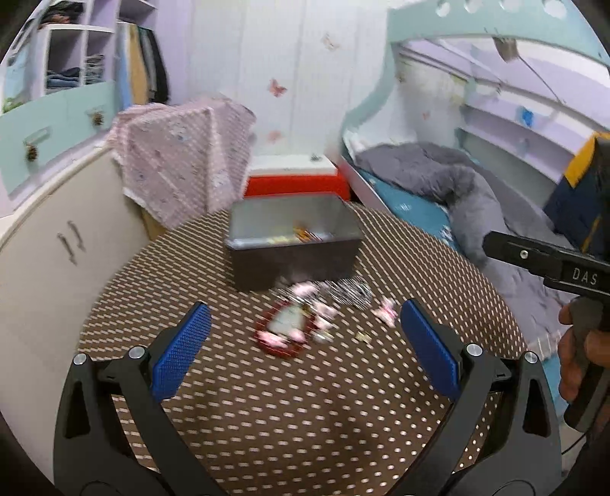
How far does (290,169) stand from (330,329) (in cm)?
131.5

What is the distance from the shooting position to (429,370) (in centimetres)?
7.4

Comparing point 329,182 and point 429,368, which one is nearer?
point 429,368

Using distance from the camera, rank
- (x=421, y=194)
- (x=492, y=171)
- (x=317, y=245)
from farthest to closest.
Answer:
1. (x=492, y=171)
2. (x=421, y=194)
3. (x=317, y=245)

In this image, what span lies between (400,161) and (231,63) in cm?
127.2

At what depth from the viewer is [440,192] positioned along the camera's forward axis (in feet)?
3.489

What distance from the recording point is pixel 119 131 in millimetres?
684

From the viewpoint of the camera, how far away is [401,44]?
119.2 centimetres

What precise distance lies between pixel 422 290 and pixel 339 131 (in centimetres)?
159.6

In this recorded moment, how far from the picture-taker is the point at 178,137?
2.596ft

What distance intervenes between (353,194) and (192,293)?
1.461 meters

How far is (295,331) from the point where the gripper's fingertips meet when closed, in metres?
0.097

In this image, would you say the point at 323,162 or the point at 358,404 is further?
the point at 323,162

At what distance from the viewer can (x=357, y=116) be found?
153.8cm

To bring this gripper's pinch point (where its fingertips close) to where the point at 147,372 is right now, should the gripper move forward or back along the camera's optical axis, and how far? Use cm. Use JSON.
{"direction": "back", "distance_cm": 7.3}

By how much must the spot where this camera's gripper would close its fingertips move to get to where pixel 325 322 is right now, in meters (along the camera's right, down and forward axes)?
(0.019, 0.050, 0.091)

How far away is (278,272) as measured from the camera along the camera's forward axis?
9.58 inches

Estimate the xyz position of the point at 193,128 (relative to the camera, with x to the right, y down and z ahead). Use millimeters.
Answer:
(-444, -425, 785)

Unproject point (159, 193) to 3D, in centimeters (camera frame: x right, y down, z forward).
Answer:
(-65.7, -19.2, 90.0)

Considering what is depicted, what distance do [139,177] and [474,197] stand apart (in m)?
1.454

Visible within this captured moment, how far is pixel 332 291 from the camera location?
0.259m

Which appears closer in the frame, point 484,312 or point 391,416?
point 391,416

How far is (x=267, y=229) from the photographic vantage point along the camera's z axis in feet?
1.039

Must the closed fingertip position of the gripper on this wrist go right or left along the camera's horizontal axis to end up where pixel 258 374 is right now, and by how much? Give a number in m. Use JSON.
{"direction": "left", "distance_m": 0.042}

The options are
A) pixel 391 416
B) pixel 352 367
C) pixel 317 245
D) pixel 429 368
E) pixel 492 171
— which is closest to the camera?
pixel 429 368

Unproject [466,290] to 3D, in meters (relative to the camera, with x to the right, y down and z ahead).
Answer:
(0.224, 0.076, 0.270)

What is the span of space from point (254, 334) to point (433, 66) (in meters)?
2.144
